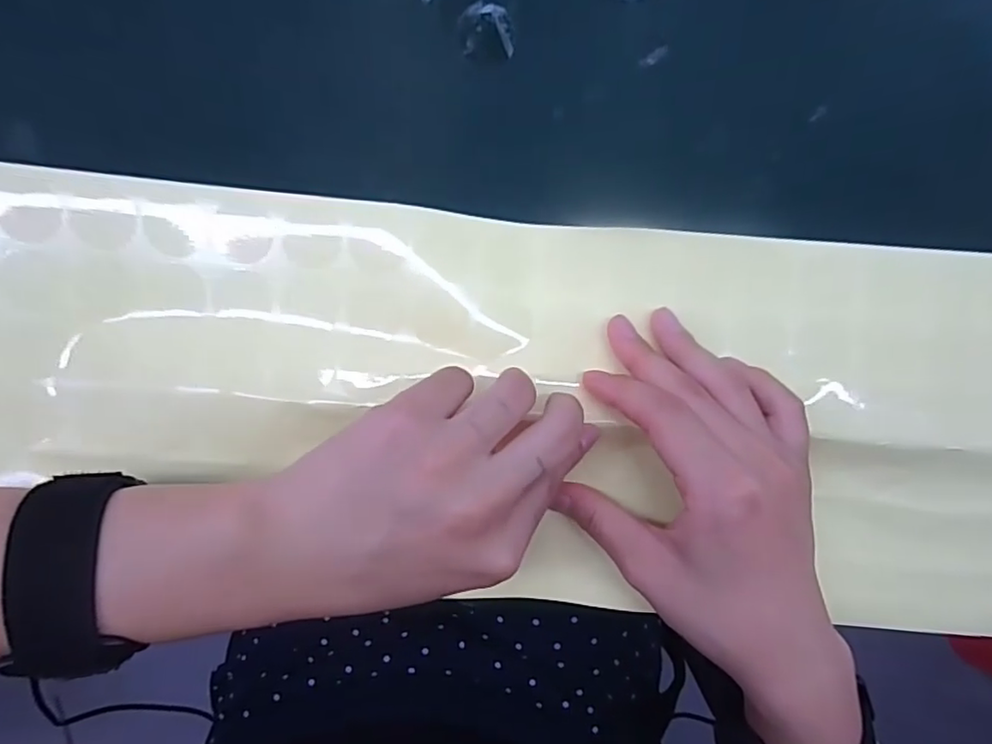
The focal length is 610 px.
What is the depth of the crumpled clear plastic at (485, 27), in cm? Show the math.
Opposite edges: (485, 0), (485, 60)
Physical size ~ 2.5 cm
Apparent size = 60 - 0 = 60 px
Distance from the camera = focal length * physical size / apparent size = 610 * 2.5 / 60 = 25.4 cm
